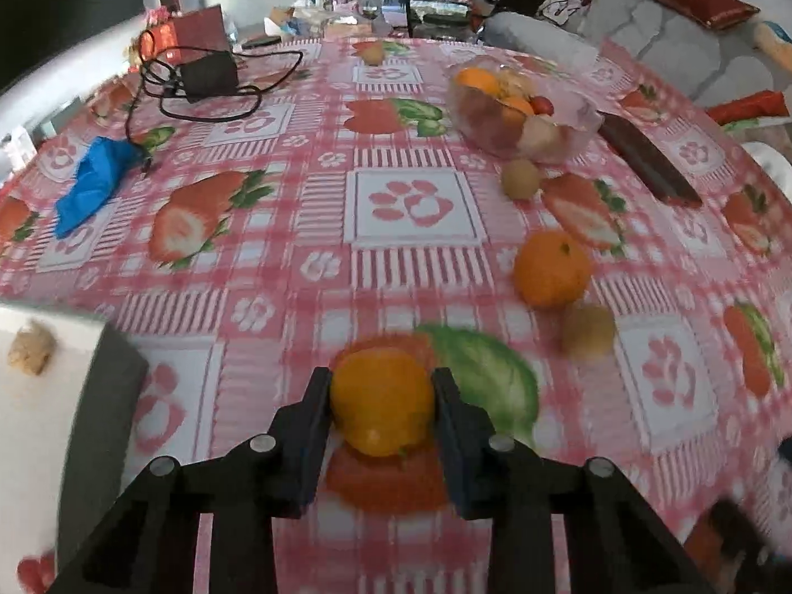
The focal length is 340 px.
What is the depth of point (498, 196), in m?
0.199
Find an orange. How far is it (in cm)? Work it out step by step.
Position in the image: (381, 391)
Edge pixels: (330, 401), (433, 401)
Size in pixels = 433 - 330 = 103 px
Physical size ≈ 3.1 cm
Depth = focal length · physical size / size in pixels = 340 · 3.1 / 103 = 10.2 cm
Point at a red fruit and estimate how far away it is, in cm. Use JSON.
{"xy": [180, 233], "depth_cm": 17.8}
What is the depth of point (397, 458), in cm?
11.2
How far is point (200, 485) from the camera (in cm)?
6.2
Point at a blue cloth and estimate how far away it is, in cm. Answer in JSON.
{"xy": [105, 162], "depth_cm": 19.8}
